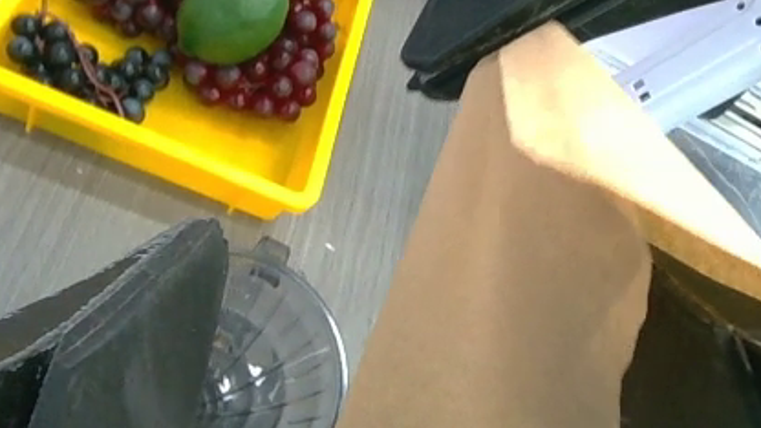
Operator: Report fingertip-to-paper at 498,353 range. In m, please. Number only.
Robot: 0.031
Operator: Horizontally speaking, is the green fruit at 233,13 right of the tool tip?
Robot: no
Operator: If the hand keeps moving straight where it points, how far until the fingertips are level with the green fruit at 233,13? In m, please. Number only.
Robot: 0.323
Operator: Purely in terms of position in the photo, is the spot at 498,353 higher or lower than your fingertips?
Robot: lower
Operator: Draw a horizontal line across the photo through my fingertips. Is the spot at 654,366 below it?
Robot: yes
